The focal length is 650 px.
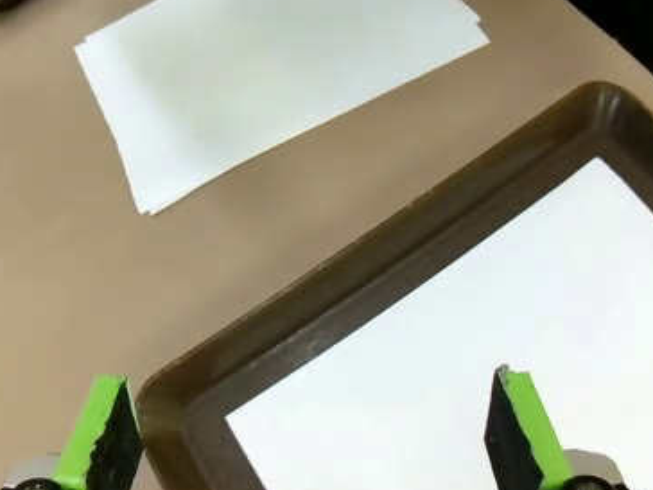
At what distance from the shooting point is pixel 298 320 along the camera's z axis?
0.397 metres

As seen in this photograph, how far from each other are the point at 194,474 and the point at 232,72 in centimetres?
30.6

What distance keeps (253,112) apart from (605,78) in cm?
26.6

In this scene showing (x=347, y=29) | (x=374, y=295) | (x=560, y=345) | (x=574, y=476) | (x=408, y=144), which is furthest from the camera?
(x=347, y=29)

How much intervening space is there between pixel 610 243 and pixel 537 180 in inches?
2.53

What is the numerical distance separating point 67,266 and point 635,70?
451 mm

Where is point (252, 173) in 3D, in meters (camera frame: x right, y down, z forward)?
(-0.053, -0.051, 0.461)

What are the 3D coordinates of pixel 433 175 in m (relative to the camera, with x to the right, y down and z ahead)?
(0.072, -0.047, 0.433)

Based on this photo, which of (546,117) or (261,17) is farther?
(261,17)

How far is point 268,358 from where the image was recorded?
1.306 feet

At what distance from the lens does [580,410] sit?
0.350 m

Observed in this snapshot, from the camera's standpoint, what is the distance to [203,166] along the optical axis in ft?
1.548

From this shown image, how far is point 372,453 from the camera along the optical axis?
36.4 centimetres

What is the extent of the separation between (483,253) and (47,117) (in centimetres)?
38.4

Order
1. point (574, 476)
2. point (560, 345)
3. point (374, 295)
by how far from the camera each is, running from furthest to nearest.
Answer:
point (374, 295) > point (560, 345) > point (574, 476)

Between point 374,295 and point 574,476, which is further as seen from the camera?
point 374,295

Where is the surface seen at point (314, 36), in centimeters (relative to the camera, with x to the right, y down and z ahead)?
(-0.9, -16.6, 50.1)

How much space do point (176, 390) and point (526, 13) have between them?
37.8cm

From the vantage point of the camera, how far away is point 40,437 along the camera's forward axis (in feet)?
1.357

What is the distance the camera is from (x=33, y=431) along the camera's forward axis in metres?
0.416

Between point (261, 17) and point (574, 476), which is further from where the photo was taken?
point (261, 17)

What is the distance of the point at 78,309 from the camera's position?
1.463ft

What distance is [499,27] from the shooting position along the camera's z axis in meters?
0.471
